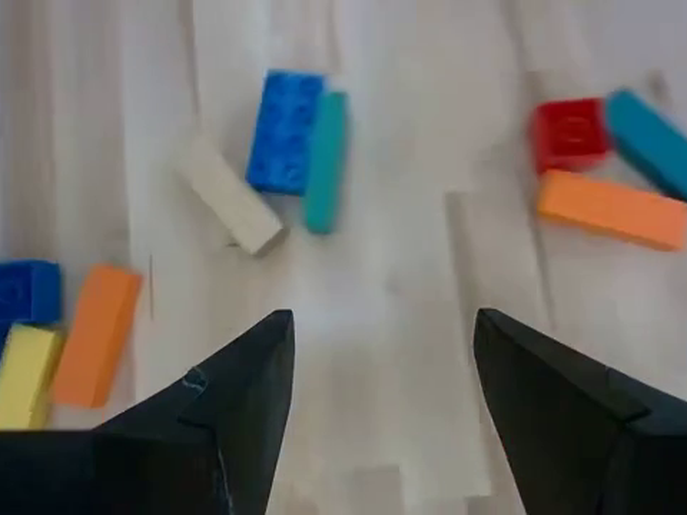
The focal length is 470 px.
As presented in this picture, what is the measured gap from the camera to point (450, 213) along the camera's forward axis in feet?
0.811

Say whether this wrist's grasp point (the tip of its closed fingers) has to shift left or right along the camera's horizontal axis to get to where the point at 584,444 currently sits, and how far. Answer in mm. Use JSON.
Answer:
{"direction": "right", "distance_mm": 22}

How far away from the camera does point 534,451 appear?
80 mm

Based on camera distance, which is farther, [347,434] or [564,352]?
[347,434]

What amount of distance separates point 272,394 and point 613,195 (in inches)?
8.49

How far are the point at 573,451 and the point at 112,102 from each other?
0.939ft

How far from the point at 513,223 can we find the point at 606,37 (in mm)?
123

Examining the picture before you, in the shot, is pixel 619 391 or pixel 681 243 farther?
pixel 681 243

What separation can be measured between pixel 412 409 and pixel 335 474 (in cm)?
5.0

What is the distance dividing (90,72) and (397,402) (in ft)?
0.836

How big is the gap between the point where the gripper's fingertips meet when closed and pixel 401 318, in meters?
0.133

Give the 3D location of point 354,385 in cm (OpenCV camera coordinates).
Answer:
(0.6, 6.5, 23.6)

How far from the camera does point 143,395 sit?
0.241 metres

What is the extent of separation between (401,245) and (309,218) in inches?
2.03

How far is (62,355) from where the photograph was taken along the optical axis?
0.772ft

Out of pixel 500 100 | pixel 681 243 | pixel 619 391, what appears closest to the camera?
pixel 619 391

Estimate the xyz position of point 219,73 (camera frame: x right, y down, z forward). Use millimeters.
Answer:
(-71, -106, 267)

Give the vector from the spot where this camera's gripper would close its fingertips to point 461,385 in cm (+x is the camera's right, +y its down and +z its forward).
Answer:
(4.7, 4.6, 12.4)

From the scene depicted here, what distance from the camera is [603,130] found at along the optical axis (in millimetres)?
229

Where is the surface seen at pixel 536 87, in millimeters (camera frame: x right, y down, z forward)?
(107, -95, 256)

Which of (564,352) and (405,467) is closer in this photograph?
(564,352)

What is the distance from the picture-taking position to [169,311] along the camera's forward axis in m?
0.247

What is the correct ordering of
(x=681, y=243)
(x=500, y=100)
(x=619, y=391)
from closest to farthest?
1. (x=619, y=391)
2. (x=681, y=243)
3. (x=500, y=100)

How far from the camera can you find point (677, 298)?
0.767 ft

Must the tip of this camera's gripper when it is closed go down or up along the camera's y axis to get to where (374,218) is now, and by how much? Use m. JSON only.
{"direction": "up", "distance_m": 0.039}

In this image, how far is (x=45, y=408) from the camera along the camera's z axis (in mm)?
238

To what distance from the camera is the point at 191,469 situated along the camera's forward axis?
51mm
